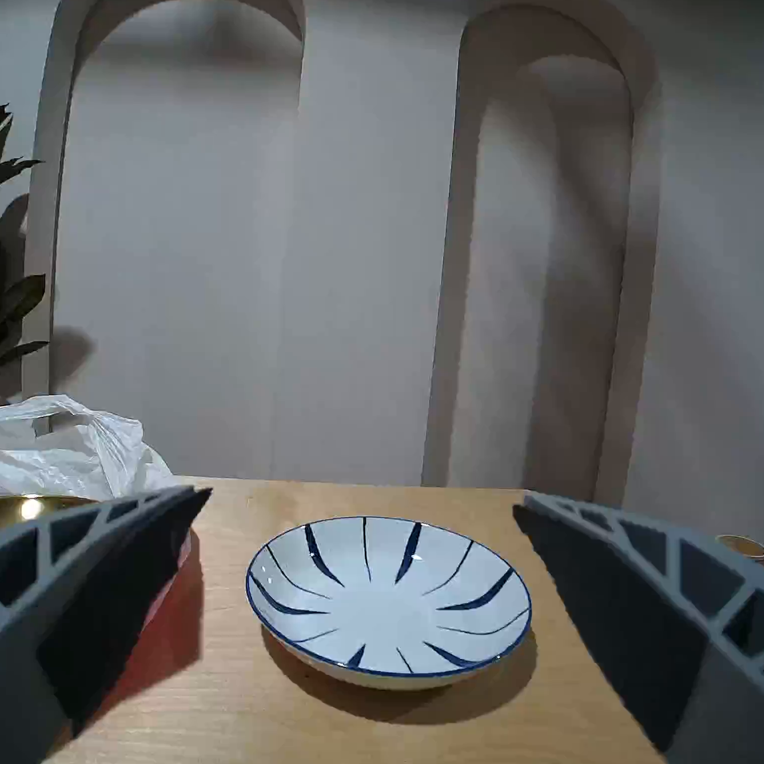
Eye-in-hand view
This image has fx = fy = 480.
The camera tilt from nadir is 81°.
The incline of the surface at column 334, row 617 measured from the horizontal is 3°.
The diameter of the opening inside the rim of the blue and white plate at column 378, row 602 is 19.7 cm.
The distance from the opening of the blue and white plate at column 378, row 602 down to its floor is 3.2 cm.
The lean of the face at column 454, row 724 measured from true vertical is 90°.
